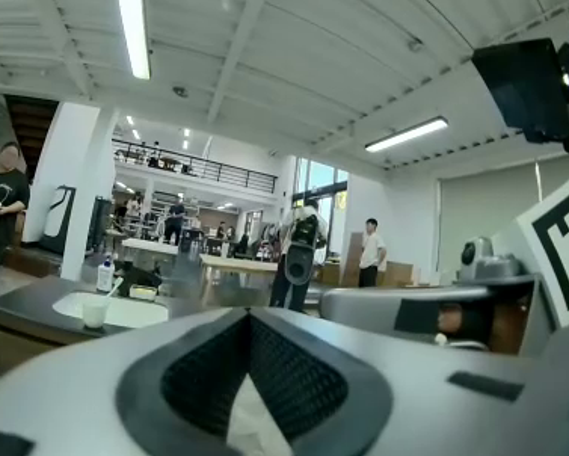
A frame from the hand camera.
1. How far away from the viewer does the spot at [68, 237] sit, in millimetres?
2047 mm.
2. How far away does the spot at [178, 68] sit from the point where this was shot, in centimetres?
188.4 cm.
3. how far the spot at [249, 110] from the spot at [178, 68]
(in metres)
1.075 m.
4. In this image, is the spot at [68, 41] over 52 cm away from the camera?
Yep.
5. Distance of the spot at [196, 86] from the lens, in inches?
85.5 in.
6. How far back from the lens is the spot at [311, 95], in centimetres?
232.6 cm.
